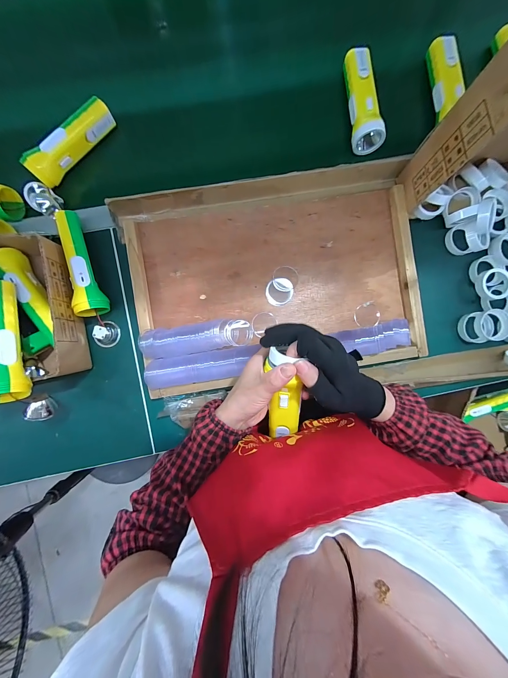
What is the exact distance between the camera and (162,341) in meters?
0.394

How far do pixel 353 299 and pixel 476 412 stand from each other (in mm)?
525

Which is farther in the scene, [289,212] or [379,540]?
[289,212]

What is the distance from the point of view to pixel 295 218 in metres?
0.441

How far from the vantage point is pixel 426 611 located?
0.470 ft

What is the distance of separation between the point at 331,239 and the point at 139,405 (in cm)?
44.6

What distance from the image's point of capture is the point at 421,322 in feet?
1.394

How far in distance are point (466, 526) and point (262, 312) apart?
1.130 ft

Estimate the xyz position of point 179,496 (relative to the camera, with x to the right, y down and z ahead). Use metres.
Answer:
(-0.091, 0.191, 0.304)

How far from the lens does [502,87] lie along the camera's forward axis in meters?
0.269

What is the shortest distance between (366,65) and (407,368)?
529 mm

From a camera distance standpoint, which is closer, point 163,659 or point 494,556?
point 163,659

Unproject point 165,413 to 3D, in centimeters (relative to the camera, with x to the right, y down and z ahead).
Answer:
(-14.6, 12.3, 41.4)

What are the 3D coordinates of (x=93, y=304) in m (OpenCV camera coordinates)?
(-0.251, -0.054, 0.389)

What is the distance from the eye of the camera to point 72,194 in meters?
0.456

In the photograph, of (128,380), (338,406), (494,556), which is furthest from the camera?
(128,380)

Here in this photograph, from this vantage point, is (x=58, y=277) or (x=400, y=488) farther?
(x=58, y=277)

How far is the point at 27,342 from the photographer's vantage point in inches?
14.76

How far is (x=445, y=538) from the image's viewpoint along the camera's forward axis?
0.580 feet

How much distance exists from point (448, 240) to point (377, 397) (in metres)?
0.354

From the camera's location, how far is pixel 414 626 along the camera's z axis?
0.455 ft

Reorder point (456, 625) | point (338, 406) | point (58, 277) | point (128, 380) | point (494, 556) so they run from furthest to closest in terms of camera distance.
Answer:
point (128, 380), point (58, 277), point (338, 406), point (494, 556), point (456, 625)

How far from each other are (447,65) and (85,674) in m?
0.887
